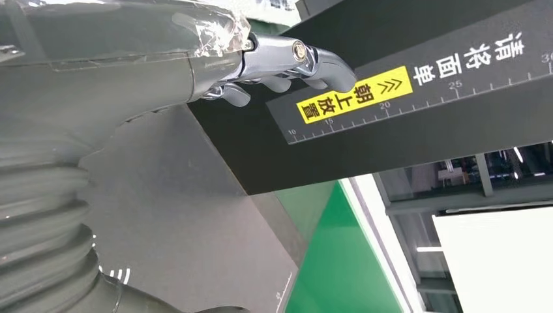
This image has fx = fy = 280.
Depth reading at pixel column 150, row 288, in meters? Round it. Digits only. 0.23
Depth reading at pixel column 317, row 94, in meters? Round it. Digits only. 0.23
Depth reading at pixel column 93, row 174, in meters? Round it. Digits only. 0.21
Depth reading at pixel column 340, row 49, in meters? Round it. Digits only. 0.21
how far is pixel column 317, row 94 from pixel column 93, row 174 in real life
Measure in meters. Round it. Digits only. 0.19
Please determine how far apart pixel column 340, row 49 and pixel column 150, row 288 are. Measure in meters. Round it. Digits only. 0.24
